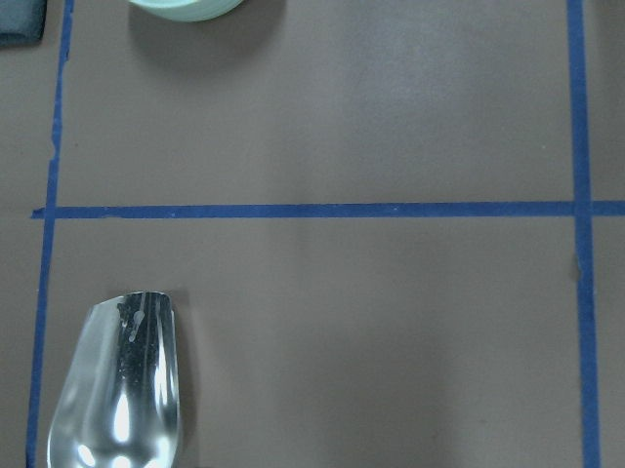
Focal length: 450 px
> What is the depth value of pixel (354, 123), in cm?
32.9 cm
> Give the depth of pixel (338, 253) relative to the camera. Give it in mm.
323 mm
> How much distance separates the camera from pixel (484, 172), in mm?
307 mm
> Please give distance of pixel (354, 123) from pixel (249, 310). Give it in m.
0.157 m
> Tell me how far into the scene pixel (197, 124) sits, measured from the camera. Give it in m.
0.355 m
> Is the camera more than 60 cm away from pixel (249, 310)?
nope
